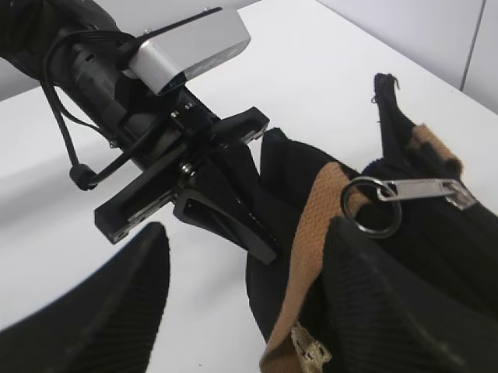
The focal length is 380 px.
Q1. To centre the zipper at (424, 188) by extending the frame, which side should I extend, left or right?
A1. right

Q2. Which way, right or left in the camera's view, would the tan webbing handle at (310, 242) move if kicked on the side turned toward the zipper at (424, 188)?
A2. left

